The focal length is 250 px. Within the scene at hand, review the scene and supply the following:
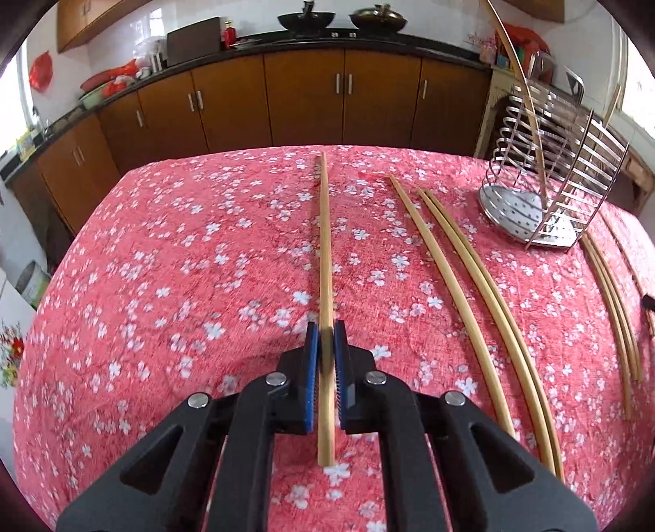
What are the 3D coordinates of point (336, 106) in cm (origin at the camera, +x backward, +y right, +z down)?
(-106.5, 4.4, -77.9)

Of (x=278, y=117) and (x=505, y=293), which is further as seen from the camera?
(x=278, y=117)

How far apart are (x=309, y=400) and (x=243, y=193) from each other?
0.19 meters

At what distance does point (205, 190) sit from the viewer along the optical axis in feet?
0.71

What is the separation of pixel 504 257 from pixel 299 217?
0.540 feet

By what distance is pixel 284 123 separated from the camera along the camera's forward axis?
1.12 metres

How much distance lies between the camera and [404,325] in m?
0.13

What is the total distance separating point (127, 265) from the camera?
0.517 feet

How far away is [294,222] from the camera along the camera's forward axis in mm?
185

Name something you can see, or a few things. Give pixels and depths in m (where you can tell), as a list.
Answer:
- steel wire utensil holder (545, 192)
- bamboo chopstick (324, 253): 0.162 m

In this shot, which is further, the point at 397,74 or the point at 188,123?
the point at 188,123

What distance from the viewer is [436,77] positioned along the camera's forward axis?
90.1cm

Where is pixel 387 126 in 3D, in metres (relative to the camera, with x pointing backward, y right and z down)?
(-1.148, 0.310, -0.721)

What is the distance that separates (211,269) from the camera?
6.18 inches

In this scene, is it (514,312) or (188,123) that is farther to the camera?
(188,123)

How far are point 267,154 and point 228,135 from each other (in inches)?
45.32

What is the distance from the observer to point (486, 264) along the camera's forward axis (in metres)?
0.16

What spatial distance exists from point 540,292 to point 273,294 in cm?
19.4
